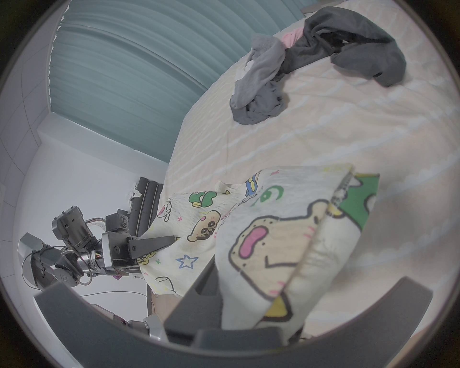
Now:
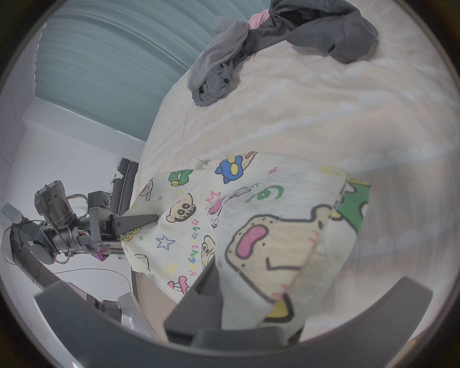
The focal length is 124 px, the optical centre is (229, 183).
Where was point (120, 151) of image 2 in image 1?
[139, 170]
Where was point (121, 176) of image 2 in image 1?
[139, 195]
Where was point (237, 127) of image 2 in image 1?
[306, 146]
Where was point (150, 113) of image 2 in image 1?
[168, 133]
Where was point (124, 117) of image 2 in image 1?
[142, 137]
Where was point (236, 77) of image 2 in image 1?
[284, 95]
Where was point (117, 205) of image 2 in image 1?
[135, 226]
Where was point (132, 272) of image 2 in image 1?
[149, 292]
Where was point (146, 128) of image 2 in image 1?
[163, 147]
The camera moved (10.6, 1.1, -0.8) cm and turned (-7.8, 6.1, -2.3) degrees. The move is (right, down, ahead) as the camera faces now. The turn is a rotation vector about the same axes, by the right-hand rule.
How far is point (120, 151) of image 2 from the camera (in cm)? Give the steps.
Same point in image 1: (139, 170)
Lens distortion: too large to triangulate
Depth by eye ≈ 169.1 cm
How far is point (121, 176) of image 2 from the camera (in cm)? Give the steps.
Same point in image 1: (139, 195)
Lens distortion: too large to triangulate
Depth by eye ≈ 165.7 cm
